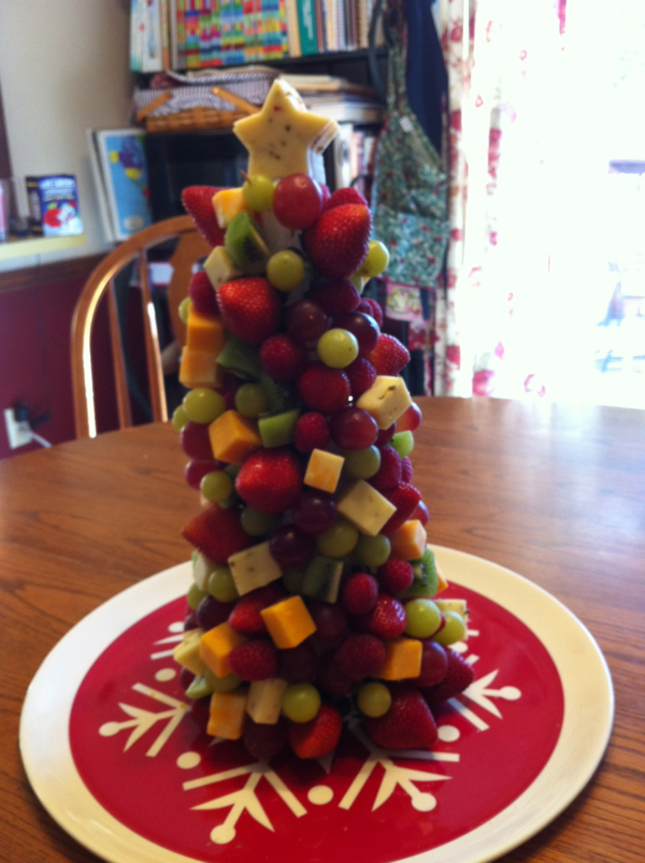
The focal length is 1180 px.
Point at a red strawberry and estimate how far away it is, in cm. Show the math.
Position in the image: (404, 721)
Opposite edges: (381, 745), (424, 701)
Span in pixels = √((424 − 381)² + (745 − 701)²) = 62 px
Physical span ≈ 3.2 cm
Depth = focal length × physical span ÷ span in pixels = 1180 × 3.2 ÷ 62 = 60.9 cm
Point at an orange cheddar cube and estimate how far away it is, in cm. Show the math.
Position in the image: (219, 648)
Opposite edges: (213, 673), (225, 620)
Span in pixels = √((225 − 213)² + (673 − 620)²) = 54 px
Physical span ≈ 2.8 cm
Depth = focal length × physical span ÷ span in pixels = 1180 × 2.8 ÷ 54 = 61.2 cm
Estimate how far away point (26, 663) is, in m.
0.731
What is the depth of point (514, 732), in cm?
62.7
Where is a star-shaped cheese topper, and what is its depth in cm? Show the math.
Position in the image: (283, 133)
Opposite edges: (247, 169), (309, 111)
Span in pixels = √((309 − 247)² + (169 − 111)²) = 85 px
Physical span ≈ 4.4 cm
Depth = focal length × physical span ÷ span in pixels = 1180 × 4.4 ÷ 85 = 61.1 cm
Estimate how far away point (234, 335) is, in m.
0.617
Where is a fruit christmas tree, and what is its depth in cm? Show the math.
Position in the image: (302, 472)
Opposite edges: (275, 85), (329, 751)
Span in pixels = √((329 − 275)² + (751 − 85)²) = 668 px
Physical span ≈ 35.1 cm
Depth = focal length × physical span ÷ span in pixels = 1180 × 35.1 ÷ 668 = 62.0 cm
